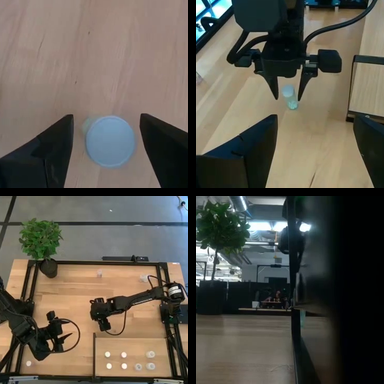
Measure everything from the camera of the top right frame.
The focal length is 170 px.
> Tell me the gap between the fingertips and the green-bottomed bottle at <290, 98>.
235 mm
